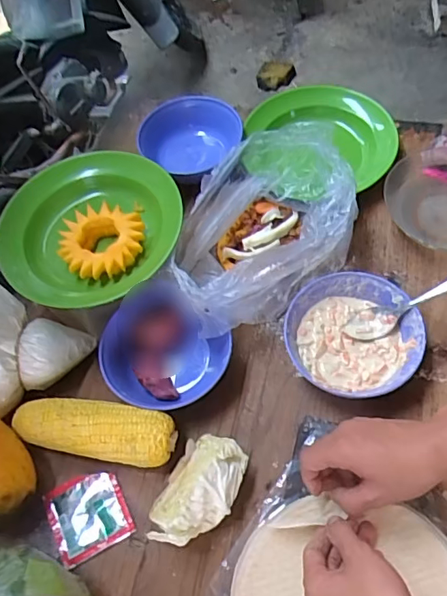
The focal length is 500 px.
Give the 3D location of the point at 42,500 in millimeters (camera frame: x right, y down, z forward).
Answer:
(-200, 224, 553)

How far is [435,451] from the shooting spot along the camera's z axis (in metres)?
0.403

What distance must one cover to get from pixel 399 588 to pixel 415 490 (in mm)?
76

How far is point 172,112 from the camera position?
0.818 metres

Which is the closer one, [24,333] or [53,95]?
[24,333]

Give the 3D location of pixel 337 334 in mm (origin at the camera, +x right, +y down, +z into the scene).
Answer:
(134, 42, 585)

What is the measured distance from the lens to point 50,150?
1.978 meters

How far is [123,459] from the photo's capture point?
0.526 m

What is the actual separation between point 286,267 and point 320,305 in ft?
0.247

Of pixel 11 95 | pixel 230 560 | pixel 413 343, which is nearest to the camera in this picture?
pixel 230 560

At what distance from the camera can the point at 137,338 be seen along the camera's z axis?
1.965 feet

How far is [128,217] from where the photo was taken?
0.594 meters

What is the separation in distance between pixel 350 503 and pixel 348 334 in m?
0.203

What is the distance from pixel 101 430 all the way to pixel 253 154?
0.424m

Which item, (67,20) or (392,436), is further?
(67,20)

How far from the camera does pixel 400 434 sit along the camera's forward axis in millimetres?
425

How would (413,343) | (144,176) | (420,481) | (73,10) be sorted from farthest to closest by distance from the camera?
1. (73,10)
2. (144,176)
3. (413,343)
4. (420,481)

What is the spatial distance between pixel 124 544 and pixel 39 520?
4.13 inches

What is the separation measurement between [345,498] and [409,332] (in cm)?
20.8

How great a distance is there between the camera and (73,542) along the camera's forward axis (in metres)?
0.526

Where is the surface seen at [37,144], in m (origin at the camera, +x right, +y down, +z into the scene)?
(-0.714, -0.590, 1.941)

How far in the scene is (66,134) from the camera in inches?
77.52

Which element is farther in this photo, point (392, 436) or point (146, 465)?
point (146, 465)
